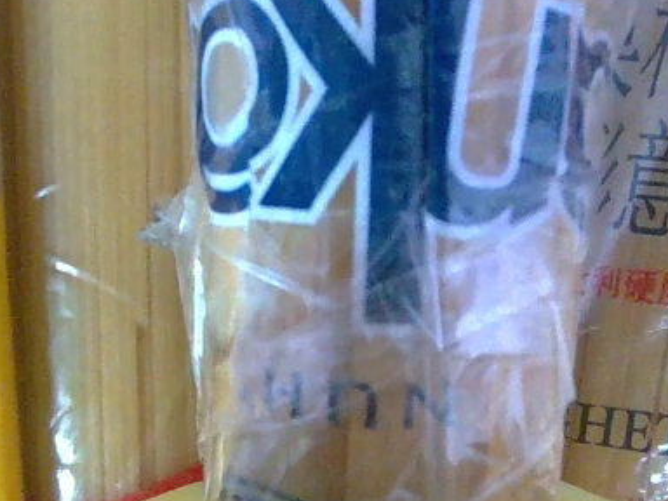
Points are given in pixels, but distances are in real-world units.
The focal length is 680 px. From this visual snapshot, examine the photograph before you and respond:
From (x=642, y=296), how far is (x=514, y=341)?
48 mm

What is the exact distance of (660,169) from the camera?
3.81 inches

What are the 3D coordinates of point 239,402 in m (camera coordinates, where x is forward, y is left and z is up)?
(0.063, 0.009, -0.014)

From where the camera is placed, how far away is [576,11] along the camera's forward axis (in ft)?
0.197

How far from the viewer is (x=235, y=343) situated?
0.063 meters

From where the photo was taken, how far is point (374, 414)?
0.199ft

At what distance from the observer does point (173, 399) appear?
0.098 meters

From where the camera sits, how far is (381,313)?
60mm

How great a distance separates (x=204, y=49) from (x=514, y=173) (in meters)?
0.030

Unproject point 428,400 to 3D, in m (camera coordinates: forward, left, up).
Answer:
(0.060, -0.008, -0.013)

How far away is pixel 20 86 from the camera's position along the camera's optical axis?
9.0 cm

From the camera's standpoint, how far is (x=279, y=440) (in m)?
0.062

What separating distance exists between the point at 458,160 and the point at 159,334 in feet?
0.181

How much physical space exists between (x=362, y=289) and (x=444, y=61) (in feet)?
0.069

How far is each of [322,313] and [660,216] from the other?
0.062 m

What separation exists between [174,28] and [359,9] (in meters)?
0.040

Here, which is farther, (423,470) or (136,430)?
(136,430)

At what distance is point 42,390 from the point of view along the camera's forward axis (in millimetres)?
96

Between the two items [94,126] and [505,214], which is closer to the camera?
[505,214]

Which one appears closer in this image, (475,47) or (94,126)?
(475,47)

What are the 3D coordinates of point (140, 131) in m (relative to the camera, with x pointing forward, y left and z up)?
(0.092, 0.026, 0.016)
